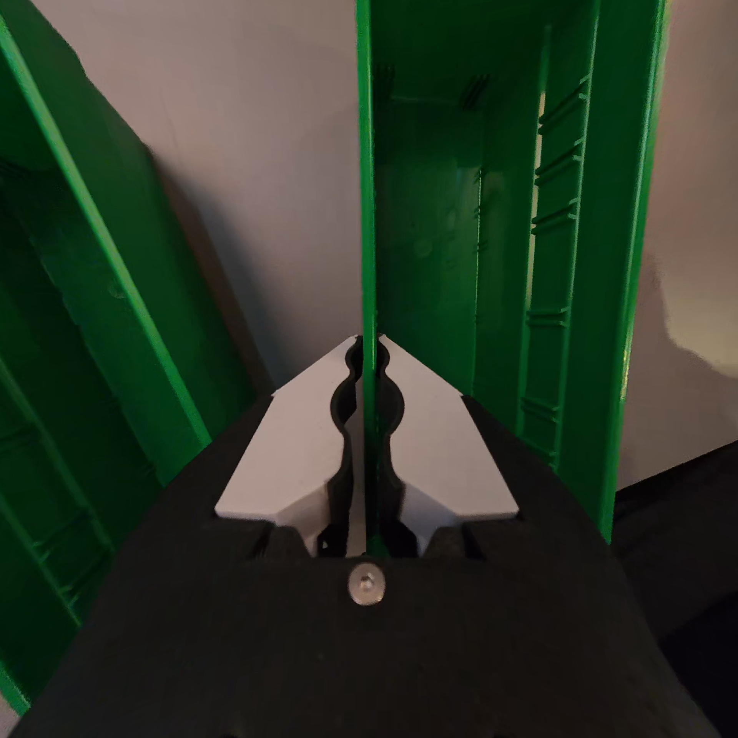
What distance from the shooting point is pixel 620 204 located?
4.78 inches

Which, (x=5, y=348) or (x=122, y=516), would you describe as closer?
(x=5, y=348)

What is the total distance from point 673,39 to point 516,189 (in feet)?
0.559

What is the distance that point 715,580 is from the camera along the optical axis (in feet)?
0.919

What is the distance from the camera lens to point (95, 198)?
3.61 inches

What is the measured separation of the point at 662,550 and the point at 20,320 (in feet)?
1.616

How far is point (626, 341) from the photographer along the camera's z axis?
12.3 cm

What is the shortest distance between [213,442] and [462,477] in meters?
0.062

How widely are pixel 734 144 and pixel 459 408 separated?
317 millimetres

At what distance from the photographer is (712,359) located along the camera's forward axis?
9.64 inches

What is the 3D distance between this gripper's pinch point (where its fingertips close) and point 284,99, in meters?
0.154

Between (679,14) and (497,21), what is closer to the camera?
(497,21)

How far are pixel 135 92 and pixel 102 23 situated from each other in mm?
34

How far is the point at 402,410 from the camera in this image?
0.297ft

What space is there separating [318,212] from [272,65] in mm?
82

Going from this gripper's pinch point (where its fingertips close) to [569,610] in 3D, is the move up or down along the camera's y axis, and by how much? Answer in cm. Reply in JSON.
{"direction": "down", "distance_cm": 5.2}

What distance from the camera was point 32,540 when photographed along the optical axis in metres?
0.128

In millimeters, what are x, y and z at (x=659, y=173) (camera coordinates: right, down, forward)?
(203, -137, 217)

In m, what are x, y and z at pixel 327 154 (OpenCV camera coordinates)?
(-0.025, -0.131, 0.189)

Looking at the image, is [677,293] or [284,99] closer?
[284,99]

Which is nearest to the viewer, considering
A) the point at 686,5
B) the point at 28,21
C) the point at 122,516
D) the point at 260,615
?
the point at 260,615

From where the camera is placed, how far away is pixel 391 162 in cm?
18.9

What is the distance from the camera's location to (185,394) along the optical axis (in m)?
0.102

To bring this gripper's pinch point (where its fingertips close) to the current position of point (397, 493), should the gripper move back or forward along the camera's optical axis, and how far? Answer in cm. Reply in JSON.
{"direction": "back", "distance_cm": 8.2}

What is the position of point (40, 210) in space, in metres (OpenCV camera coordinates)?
(-0.183, -0.088, 0.172)

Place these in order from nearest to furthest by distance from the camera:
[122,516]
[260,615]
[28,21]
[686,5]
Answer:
[260,615] → [28,21] → [122,516] → [686,5]

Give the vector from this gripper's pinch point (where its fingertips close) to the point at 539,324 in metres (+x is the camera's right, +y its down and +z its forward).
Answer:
(0.089, -0.008, 0.010)
